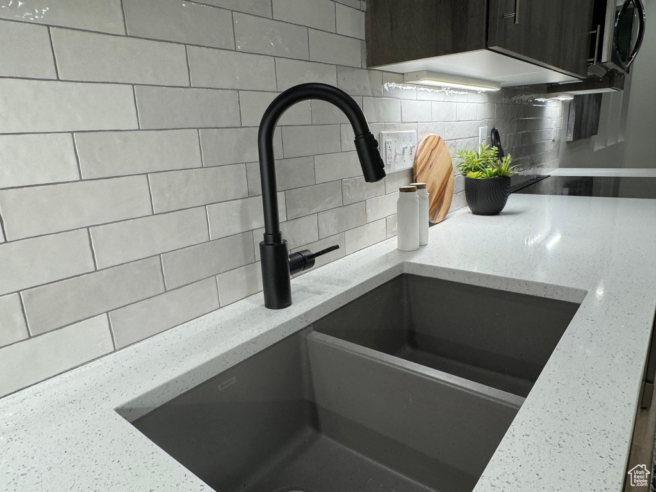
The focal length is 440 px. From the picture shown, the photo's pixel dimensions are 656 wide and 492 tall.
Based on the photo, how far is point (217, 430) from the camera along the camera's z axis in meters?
0.77

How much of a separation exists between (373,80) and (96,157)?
0.84m

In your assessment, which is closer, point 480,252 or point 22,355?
point 22,355

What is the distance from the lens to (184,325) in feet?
2.89

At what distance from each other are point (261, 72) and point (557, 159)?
2.53 meters

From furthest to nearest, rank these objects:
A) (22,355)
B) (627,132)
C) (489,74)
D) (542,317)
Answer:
(627,132) → (489,74) → (542,317) → (22,355)

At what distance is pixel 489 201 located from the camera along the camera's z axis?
1.70 meters

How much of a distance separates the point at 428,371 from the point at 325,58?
804 mm

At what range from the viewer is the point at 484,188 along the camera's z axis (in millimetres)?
1689

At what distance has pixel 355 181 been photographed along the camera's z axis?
1264 millimetres

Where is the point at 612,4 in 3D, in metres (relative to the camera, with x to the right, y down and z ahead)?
(1.06, -0.90, 1.62)

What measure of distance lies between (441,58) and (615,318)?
0.74 metres

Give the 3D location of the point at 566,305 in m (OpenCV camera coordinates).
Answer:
(0.53, 0.13, 0.97)

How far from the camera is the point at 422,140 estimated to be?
1.51 meters

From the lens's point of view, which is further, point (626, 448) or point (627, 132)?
point (627, 132)

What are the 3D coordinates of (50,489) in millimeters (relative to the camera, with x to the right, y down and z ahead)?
(-308, 270, 486)

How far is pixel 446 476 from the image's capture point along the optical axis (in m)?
0.77

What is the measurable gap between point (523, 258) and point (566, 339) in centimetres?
45

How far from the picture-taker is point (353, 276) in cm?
111

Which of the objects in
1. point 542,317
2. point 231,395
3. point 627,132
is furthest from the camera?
point 627,132

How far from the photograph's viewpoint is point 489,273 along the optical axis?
1055 mm

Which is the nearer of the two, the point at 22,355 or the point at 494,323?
the point at 22,355

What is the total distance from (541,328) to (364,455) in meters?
0.50
